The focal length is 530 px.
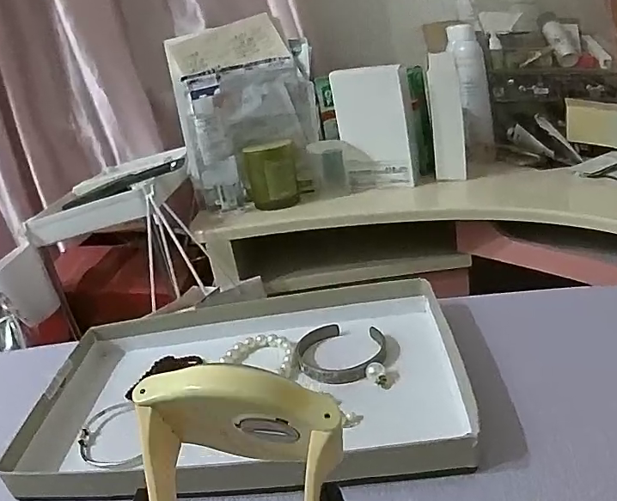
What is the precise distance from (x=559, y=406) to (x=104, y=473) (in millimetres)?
277

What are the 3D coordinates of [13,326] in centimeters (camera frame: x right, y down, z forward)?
(-54.4, 12.1, 86.7)

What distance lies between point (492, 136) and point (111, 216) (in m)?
0.668

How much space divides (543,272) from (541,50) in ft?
1.605

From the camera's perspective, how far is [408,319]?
0.413 m

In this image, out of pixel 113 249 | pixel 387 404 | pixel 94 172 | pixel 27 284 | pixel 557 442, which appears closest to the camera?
pixel 557 442

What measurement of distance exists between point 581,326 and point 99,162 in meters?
1.009

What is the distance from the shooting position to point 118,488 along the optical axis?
26.9cm

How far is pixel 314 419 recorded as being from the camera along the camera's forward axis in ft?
0.343

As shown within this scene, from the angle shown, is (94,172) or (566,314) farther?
(94,172)

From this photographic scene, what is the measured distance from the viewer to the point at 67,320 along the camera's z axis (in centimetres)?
77.0

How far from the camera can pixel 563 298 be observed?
0.412m

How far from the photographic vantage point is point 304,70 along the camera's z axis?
84.4 cm

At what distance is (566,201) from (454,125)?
205 millimetres

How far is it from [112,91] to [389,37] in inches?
22.35

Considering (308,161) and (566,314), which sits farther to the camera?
(308,161)

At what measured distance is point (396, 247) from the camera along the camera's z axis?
80.7 centimetres

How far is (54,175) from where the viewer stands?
41.68 inches

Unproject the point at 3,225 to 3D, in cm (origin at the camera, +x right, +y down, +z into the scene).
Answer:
(-69.5, -8.7, 108.8)

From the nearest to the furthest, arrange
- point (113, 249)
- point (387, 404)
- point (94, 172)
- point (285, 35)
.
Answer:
point (387, 404) → point (113, 249) → point (285, 35) → point (94, 172)

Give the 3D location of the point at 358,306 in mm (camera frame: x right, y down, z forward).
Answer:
(41, 44, 425)

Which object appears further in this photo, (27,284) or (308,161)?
(308,161)

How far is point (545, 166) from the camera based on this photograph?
32.67 inches
